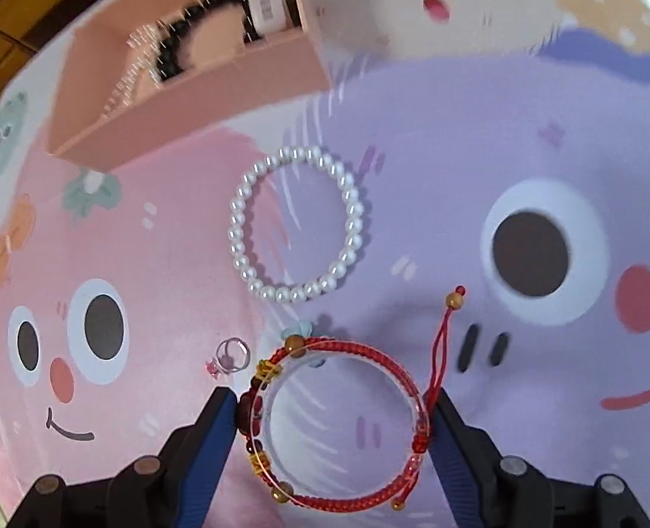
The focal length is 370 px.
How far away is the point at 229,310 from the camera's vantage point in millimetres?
190

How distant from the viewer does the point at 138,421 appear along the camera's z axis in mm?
200

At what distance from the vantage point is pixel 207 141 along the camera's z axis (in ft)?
0.671

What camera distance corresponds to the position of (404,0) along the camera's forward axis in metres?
0.184

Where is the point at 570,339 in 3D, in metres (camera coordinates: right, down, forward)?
(0.121, 0.034, 0.147)

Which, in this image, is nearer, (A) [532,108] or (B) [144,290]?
(A) [532,108]

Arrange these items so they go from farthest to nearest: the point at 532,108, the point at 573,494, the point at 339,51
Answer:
the point at 339,51
the point at 532,108
the point at 573,494

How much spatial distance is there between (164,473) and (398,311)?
4.99 inches

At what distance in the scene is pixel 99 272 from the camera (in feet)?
0.713

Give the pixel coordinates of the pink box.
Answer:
[185,91]

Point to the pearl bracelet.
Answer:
[295,234]

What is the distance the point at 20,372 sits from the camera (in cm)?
24.1

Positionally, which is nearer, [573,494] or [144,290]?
[573,494]

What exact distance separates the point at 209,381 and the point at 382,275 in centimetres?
11.1

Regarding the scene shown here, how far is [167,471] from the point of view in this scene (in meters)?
0.070

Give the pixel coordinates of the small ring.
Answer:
(230, 356)

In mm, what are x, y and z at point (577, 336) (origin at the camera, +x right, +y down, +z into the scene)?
(125, 33, 146)

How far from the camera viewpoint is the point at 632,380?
134 millimetres

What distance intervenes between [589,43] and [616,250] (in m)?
0.137

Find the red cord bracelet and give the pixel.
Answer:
(337, 427)

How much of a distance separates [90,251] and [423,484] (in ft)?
0.853
